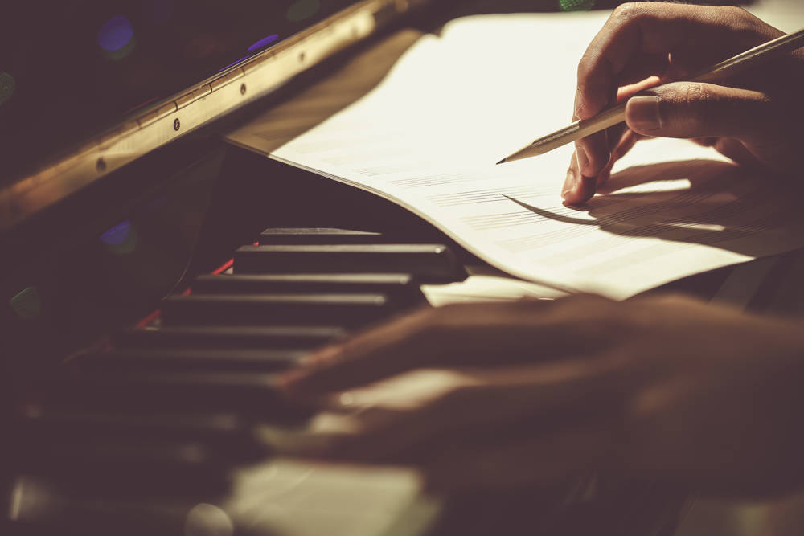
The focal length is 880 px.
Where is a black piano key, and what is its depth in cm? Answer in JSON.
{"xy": [174, 394], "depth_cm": 28.2}
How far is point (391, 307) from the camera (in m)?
0.313
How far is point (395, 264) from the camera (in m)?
0.343
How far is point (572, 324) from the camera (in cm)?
25.5
